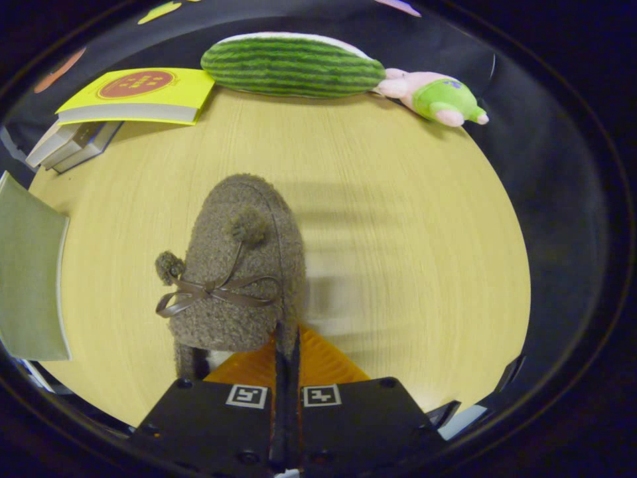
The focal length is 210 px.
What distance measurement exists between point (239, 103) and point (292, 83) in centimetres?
9.6

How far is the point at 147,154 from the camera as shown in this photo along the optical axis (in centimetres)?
20.3

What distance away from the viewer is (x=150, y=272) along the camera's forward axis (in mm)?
157

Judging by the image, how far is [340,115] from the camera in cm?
27.3

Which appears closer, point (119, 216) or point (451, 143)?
point (119, 216)

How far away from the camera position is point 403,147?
0.891ft

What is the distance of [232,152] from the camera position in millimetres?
217

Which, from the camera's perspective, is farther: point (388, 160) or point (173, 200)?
point (388, 160)

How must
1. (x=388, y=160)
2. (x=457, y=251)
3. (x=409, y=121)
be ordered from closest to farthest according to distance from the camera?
1. (x=457, y=251)
2. (x=388, y=160)
3. (x=409, y=121)

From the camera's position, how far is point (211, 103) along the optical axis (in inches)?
9.78

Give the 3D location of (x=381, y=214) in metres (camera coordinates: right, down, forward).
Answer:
(0.067, -0.029, 0.217)

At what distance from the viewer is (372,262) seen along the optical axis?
7.75 inches

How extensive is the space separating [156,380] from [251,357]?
15.3cm

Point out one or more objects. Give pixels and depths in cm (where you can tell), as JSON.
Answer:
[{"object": "flat green mat", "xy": [25, 272]}, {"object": "watermelon-striped cushion", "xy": [290, 65]}, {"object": "thin brown ribbon bow", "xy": [211, 292]}, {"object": "shoe", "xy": [241, 266]}, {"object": "pale wooden table", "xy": [400, 219], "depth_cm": 22.0}, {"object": "yellow book", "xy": [138, 93]}]

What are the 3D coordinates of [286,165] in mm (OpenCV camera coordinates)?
(-32, -92, 220)

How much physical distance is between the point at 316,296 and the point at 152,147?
31.4cm

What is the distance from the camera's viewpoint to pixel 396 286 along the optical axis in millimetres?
193

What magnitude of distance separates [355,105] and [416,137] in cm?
11.8
